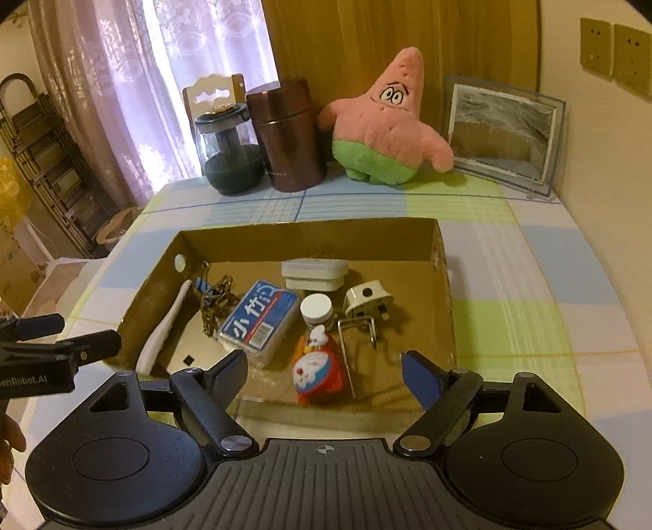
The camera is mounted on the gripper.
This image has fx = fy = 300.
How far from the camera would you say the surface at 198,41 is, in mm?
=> 1027mm
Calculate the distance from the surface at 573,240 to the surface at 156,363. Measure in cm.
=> 59.5cm
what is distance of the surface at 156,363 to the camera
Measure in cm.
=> 31.0cm
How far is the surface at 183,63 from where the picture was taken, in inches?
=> 43.5in
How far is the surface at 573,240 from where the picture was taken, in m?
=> 0.345m
